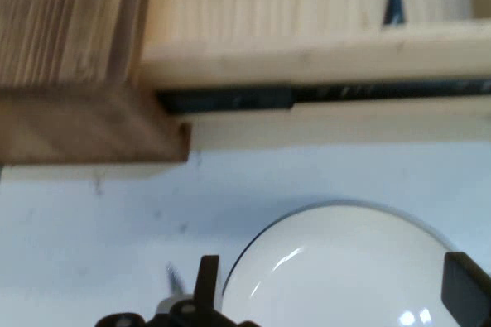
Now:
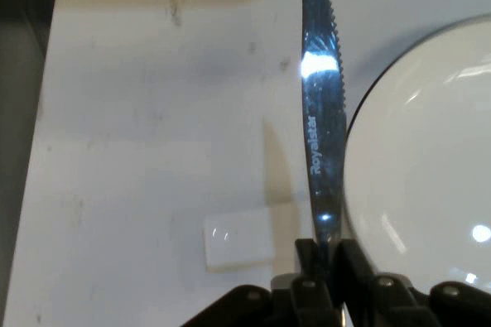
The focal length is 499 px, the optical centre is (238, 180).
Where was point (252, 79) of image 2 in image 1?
[157, 243]
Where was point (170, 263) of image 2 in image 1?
out of view
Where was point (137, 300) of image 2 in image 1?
out of view
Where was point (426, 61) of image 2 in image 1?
[281, 236]
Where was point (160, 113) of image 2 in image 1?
[83, 274]
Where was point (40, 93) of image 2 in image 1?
out of view
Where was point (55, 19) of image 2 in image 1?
[0, 191]
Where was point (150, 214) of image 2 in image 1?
out of view
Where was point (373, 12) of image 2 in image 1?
[251, 185]
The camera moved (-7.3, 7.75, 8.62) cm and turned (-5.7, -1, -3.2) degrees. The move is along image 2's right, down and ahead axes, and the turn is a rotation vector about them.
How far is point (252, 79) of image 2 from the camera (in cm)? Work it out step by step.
Same point in image 1: (157, 243)
Lens distortion: small
With the camera's turn undone = (157, 243) rotated by (5.7, 1, 3.2) degrees = (164, 189)
Shift in y = 189 - 79 = 110 px
Pixels from centre = 189 - 180 = 9 px
Depth = (focal length · move down - pixels from centre · move ahead) / shift = (499 · 7.75 - 9 · 8.62) / 110 = (3867.25 - 77.58) / 110 = 3789.67 / 110 = 34.5 cm
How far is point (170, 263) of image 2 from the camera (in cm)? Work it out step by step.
Same point in image 1: out of view, so can't triangulate
Estimated depth ≈ 32.0 cm
